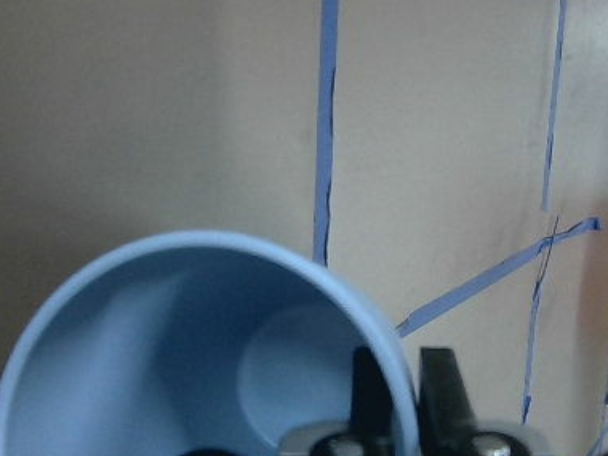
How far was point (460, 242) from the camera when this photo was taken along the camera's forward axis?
374 mm

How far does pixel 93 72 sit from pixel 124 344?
0.064 m

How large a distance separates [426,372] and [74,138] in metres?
0.096

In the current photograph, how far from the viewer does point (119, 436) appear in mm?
175

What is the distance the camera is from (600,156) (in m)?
0.565

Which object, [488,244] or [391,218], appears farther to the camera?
[488,244]

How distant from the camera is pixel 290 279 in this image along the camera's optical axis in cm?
20.6

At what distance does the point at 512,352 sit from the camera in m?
0.458

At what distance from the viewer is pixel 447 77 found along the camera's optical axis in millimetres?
338

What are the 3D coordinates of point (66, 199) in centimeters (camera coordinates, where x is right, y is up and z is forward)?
(-5.5, 0.7, 17.6)

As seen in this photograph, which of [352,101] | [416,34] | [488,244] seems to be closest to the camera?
[352,101]

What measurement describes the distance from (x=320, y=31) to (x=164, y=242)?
4.99 inches

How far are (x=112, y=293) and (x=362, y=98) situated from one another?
0.149 metres

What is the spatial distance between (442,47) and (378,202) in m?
0.083

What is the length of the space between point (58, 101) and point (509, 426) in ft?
0.392

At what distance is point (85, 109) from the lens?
0.176m

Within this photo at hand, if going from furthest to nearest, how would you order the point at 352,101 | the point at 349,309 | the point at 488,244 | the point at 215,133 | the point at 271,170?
the point at 488,244, the point at 352,101, the point at 271,170, the point at 215,133, the point at 349,309

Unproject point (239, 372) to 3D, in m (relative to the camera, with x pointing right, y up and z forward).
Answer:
(-0.018, -0.041, 0.214)

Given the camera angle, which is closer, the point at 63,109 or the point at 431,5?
the point at 63,109

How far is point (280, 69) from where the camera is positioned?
23.6 cm

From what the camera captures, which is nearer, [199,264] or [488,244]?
[199,264]

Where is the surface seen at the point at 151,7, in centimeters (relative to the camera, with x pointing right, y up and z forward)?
(-3.9, 5.6, 18.8)

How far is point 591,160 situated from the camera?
0.546m
